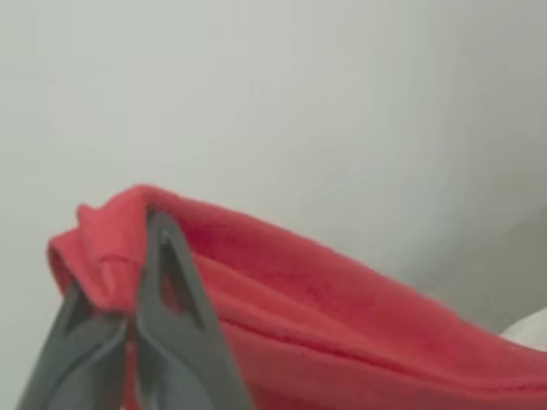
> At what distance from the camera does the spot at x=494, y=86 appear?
Approx. 72.7 centimetres
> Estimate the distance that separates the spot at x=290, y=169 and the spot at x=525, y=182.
Approx. 36.1 centimetres
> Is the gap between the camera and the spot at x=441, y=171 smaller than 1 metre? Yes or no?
Yes
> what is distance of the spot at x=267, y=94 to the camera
Approx. 53.0 centimetres
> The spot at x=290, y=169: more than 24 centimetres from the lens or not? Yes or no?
Yes
